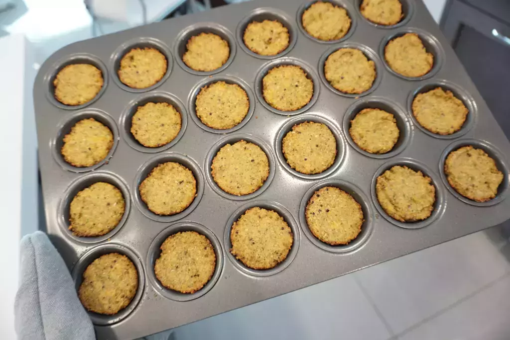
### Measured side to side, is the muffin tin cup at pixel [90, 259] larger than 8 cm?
Nope

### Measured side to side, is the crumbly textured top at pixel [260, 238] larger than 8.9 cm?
Nope

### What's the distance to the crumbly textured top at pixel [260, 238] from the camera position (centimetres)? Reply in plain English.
Around 28.5 cm.

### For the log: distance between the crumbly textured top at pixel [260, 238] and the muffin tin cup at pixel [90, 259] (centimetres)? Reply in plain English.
roughly 11.1 cm

